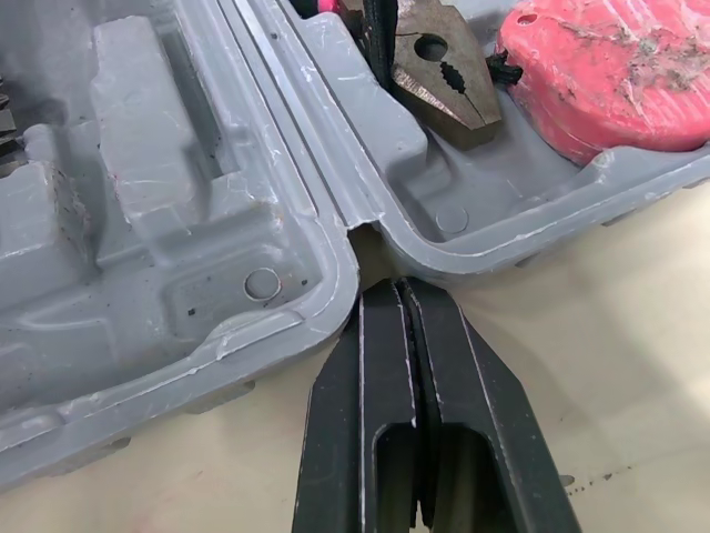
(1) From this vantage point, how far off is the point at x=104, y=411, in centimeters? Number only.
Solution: 7.2
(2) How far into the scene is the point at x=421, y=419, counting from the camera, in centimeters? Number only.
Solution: 6.1
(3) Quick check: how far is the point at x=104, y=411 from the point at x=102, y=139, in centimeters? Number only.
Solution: 6.1
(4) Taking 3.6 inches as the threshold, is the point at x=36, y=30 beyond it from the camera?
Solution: yes
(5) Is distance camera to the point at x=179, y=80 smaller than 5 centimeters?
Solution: no
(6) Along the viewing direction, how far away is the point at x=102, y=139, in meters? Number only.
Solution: 0.098
